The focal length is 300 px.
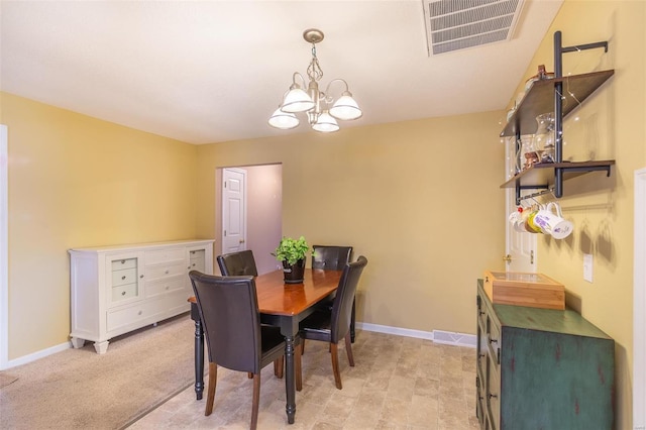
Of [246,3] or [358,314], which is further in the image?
[358,314]

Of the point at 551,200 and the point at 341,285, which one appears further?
the point at 341,285

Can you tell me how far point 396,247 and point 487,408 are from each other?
2.01 m

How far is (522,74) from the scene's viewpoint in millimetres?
2322

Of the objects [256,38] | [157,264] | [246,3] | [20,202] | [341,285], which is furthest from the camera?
[157,264]

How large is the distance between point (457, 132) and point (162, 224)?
389 centimetres

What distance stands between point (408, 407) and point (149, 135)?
4.16 meters

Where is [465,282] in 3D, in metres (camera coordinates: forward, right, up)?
(3.21, 1.52, -0.71)

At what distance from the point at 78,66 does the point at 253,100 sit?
1312mm

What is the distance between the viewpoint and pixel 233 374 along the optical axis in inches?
101

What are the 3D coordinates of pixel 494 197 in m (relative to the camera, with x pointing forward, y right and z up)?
(3.11, 1.76, 0.18)

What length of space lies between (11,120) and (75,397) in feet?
7.95

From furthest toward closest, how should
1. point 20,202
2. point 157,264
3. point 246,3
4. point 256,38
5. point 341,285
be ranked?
1. point 157,264
2. point 20,202
3. point 341,285
4. point 256,38
5. point 246,3

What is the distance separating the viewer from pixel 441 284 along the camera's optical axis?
3.30 metres

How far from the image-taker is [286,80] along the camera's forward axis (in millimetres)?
2449

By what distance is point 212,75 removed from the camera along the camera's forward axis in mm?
2361

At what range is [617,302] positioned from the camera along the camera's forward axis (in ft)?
3.53

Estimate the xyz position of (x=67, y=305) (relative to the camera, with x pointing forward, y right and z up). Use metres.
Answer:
(3.10, -2.61, -0.92)

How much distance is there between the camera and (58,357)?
288 centimetres

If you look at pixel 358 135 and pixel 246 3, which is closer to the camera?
pixel 246 3

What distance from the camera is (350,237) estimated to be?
371cm

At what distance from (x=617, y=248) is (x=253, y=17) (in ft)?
6.49

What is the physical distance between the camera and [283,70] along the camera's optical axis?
2.28 m
